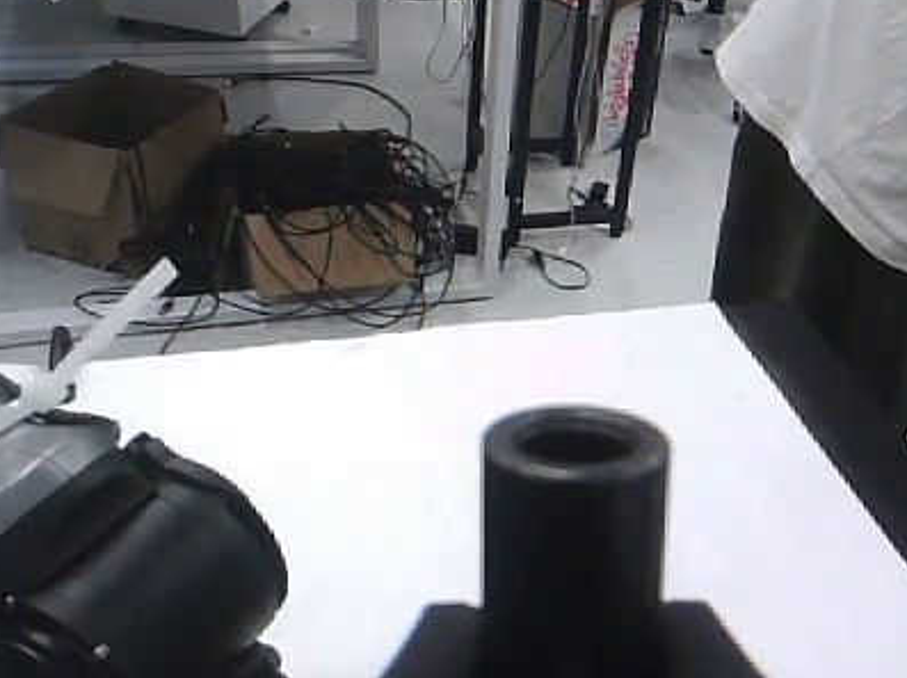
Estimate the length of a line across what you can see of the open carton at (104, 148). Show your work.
True span ≈ 41.3 cm
Edges: (74, 262), (127, 66)
Apparent span = √((127 − 74)² + (262 − 66)²) = 203 px
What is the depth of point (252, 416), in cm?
77.3
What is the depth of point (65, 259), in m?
2.166
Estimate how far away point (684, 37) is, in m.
3.202
